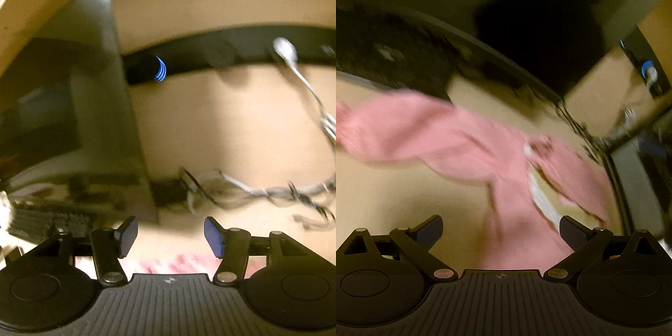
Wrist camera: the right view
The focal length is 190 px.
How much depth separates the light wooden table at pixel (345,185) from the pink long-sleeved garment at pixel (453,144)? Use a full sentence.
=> In this image, the pink long-sleeved garment at pixel (453,144) is behind the light wooden table at pixel (345,185) by roughly 12.4 cm.
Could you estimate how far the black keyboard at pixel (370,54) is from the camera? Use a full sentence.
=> From where the picture was taken, the black keyboard at pixel (370,54) is about 20.6 cm away.
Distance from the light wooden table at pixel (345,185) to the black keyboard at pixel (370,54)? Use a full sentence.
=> The 3D distance between the black keyboard at pixel (370,54) and the light wooden table at pixel (345,185) comes to 20.4 cm.
